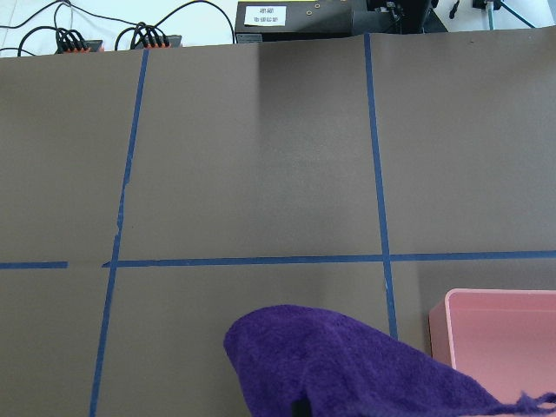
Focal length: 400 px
Input: Which is farther away in this picture, the point at (x=361, y=33) or the point at (x=501, y=185)?
A: the point at (x=361, y=33)
B: the point at (x=501, y=185)
Output: A
Input: Which is farther away in this picture, the point at (x=111, y=43) or the point at (x=281, y=55)?
A: the point at (x=281, y=55)
B: the point at (x=111, y=43)
Output: B
